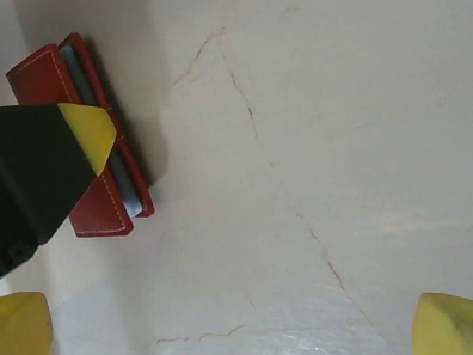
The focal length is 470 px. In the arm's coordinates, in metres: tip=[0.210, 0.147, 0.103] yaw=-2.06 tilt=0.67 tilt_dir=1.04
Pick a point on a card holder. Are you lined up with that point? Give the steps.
Card holder: pixel (102, 208)
Spot straight below the gripper: (400, 158)
Offset right in the image ~ -0.143 m
Offset up in the image ~ -0.067 m
Image right, in the arm's axes = (cos(yaw), sin(yaw)) = (cos(-2.06), sin(-2.06)) = (-0.470, -0.883)
Image up, in the arm's axes = (-sin(yaw), cos(yaw)) = (0.883, -0.470)
Move = offset right * image right + offset up * image up = -0.143 * (-0.470, -0.883) + (-0.067) * (0.883, -0.470) = (0.008, 0.158) m
Goal = tip + move = (0.210, 0.147) + (0.008, 0.158) = (0.218, 0.305) m
Distance to move = sqrt(0.008**2 + 0.158**2) = 0.158 m
Lined up (within 0.02 m)? 0.158 >= 0.02, so no
